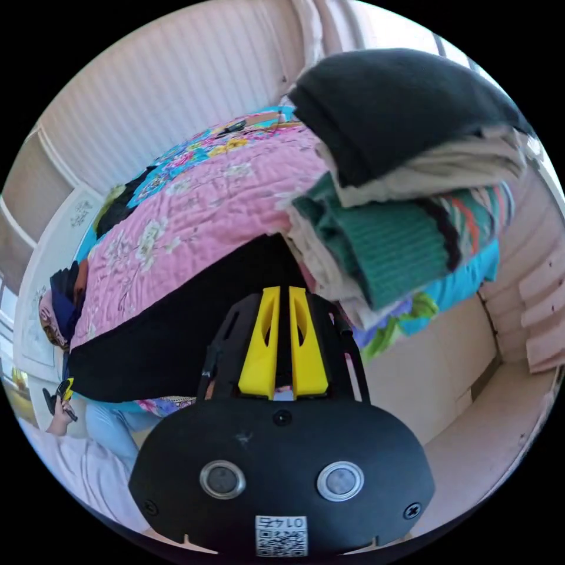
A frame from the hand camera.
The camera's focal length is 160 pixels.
### Does the gap between the lens and the surface at column 167, row 253 exceed 10cm? Reply YES or NO.
YES

### Please report the distance between the lens and the surface at column 186, row 159.
That's 65.1cm.

### How far away from the viewer does the surface at column 219, row 298 sit?
It's roughly 25.4cm from the lens.

### How far is the surface at column 257, row 157 from the bedspread @ column 194, row 218?
~29.8cm

### What is the distance between the camera and the bedspread @ column 194, row 218?
About 36.5cm from the camera.

